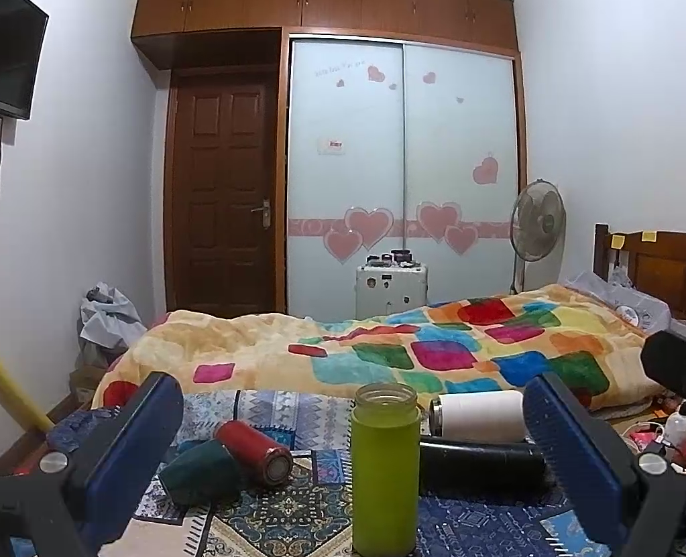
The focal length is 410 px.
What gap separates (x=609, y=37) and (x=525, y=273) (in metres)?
1.460

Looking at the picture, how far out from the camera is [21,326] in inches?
48.66

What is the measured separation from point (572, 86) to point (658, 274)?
3.779 ft

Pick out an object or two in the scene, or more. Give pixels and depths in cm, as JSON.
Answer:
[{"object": "white flask", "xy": [477, 416], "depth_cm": 52.1}, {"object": "black flask", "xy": [481, 468], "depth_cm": 42.5}, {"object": "red cup", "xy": [252, 443], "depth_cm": 48.5}, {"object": "fan", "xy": [538, 222], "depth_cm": 193.0}, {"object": "colourful blanket", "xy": [420, 349], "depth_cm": 105.4}, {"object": "dark green cup", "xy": [200, 473], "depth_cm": 41.0}]

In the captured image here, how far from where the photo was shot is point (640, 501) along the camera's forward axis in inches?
2.44

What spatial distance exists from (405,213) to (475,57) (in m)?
1.159

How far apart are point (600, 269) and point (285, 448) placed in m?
1.781

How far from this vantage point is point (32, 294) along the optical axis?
132.6 centimetres

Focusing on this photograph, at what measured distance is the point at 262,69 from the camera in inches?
109.95

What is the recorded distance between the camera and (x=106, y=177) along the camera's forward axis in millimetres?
2039

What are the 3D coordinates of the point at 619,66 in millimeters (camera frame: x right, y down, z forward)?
(1272, -962, 1394)

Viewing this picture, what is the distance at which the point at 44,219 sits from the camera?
1.415m

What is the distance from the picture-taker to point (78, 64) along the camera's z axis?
1519 millimetres

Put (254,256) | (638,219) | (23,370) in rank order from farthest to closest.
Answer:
(254,256) → (638,219) → (23,370)

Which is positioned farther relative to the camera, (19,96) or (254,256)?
(254,256)

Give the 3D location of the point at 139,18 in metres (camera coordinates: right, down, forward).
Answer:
(-1.345, -1.662, 2.040)

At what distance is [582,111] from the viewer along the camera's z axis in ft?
5.758

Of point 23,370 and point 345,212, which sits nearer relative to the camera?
point 23,370
